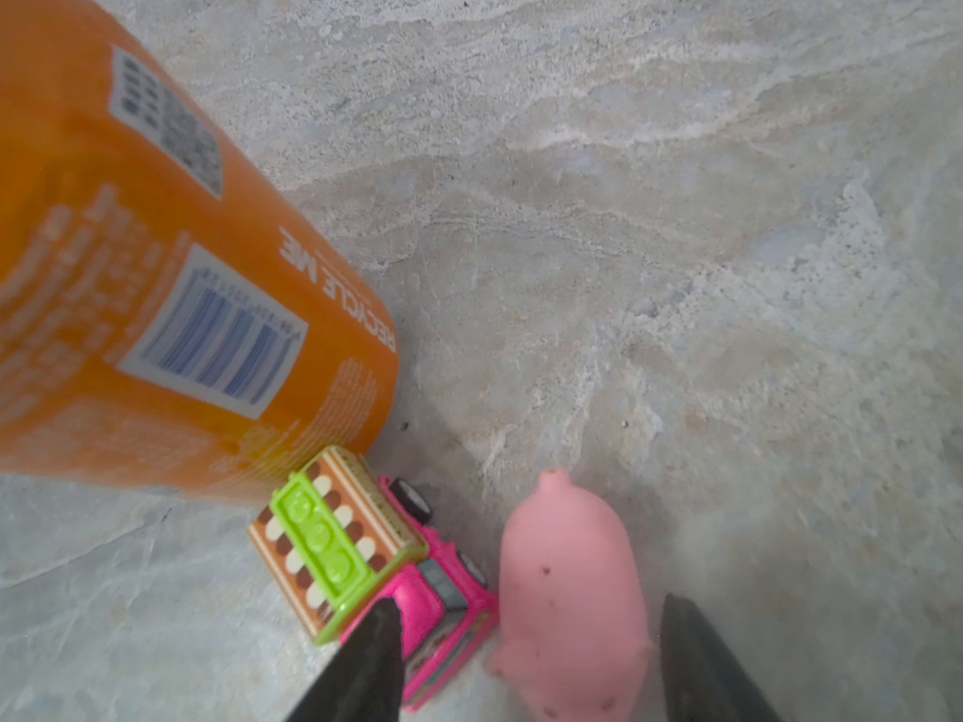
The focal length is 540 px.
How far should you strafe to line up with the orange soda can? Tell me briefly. Maybe 5.6cm left.
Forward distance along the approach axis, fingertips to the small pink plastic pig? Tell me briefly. 1.3cm ahead.
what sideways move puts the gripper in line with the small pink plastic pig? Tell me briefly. About 0.6cm right, I think.
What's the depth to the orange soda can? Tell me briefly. That's 6.8cm.
